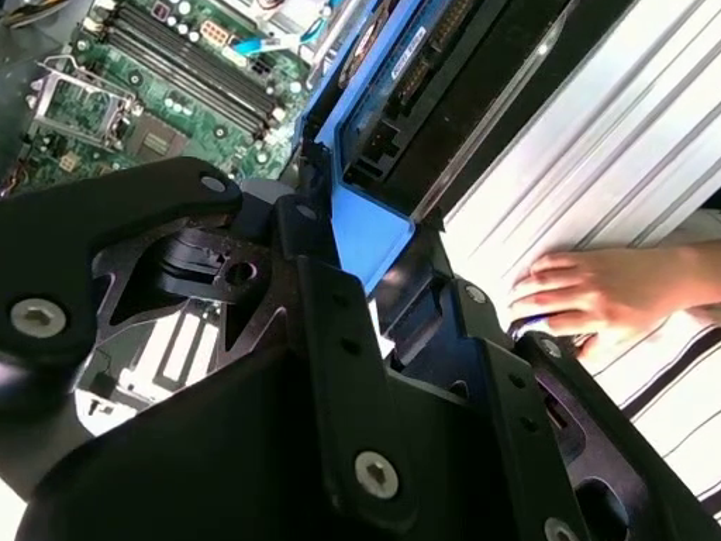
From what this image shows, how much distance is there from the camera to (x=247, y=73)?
0.409 m

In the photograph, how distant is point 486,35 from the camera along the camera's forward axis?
0.449ft

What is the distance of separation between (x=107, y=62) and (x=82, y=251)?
391 millimetres

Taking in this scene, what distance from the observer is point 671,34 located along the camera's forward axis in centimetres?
42.3

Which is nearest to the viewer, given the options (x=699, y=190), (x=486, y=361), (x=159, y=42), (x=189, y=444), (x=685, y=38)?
(x=189, y=444)

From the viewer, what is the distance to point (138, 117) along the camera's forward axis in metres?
0.425

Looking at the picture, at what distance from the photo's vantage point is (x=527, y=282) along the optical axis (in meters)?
0.516

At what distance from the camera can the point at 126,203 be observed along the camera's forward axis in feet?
0.290

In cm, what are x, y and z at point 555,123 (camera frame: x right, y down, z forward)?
(15.9, -12.0, 45.7)

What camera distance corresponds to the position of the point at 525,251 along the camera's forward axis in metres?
0.522

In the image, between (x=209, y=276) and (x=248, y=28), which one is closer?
(x=209, y=276)

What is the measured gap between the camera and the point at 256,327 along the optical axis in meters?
0.100

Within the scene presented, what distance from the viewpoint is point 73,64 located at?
39.5cm

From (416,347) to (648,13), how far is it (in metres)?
0.408

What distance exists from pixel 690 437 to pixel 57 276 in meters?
0.640

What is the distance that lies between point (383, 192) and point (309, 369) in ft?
0.273

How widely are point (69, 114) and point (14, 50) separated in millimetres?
69

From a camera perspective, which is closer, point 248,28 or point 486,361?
point 486,361

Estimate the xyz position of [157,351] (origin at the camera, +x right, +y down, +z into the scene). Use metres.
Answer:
(-0.168, 0.067, 0.454)

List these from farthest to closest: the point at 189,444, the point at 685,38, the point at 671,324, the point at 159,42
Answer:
the point at 671,324
the point at 685,38
the point at 159,42
the point at 189,444

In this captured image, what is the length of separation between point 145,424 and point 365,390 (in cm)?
2.8

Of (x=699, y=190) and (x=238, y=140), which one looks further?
(x=699, y=190)

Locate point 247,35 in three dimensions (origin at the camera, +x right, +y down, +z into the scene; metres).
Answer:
(-0.083, -0.172, 0.396)
